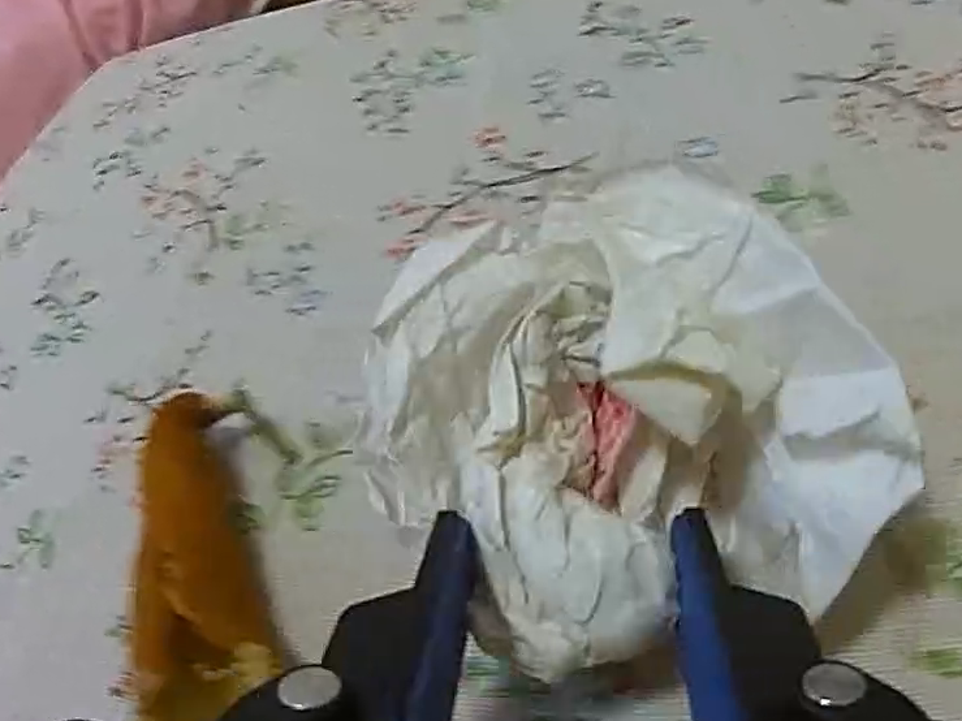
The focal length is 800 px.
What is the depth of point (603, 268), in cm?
12.6
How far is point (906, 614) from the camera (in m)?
0.122
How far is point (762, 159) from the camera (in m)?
0.200
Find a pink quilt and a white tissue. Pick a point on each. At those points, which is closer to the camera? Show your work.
Pink quilt: at (18, 12), depth ≈ 39.5 cm
White tissue: at (647, 283), depth ≈ 12.3 cm
Comparison: 12.3 < 39.5
Closer: white tissue
